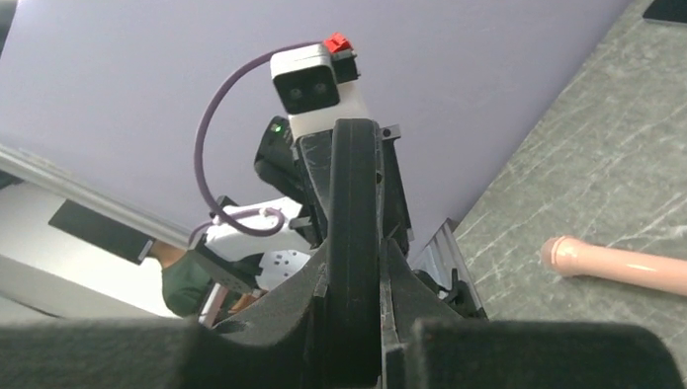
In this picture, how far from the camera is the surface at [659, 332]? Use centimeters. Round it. Roughly 38 centimeters.
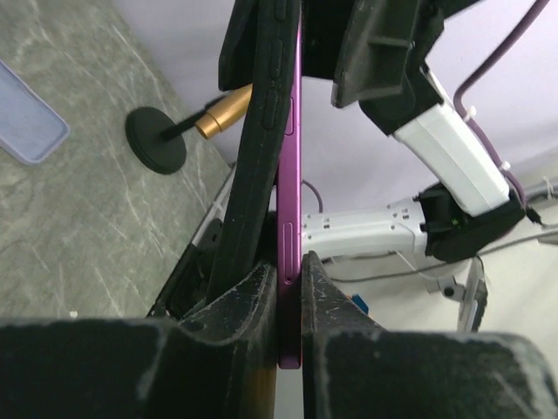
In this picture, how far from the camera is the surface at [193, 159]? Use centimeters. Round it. Roughly 68 centimeters.
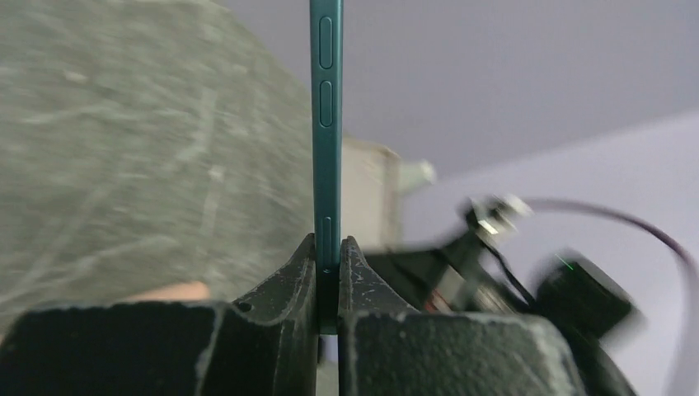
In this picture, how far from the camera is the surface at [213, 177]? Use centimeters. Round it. Roughly 46 centimeters.
